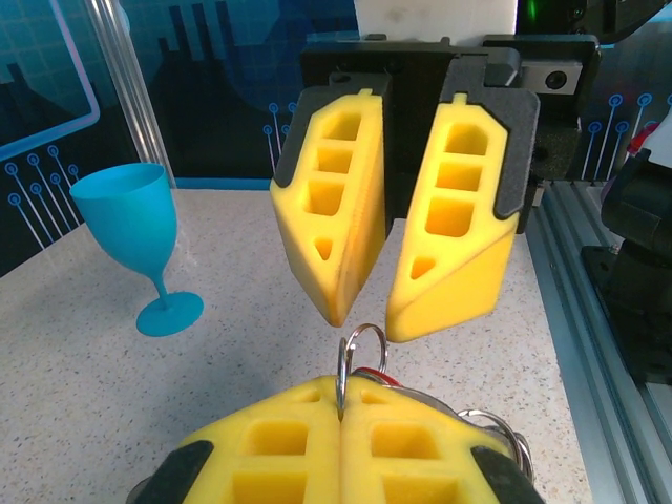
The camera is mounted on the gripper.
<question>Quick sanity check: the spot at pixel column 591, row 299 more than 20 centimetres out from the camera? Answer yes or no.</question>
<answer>yes</answer>
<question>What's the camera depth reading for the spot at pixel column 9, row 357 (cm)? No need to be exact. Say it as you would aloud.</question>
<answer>forty-three centimetres</answer>
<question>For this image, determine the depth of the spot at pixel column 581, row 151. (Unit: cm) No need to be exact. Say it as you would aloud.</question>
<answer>sixty-four centimetres</answer>
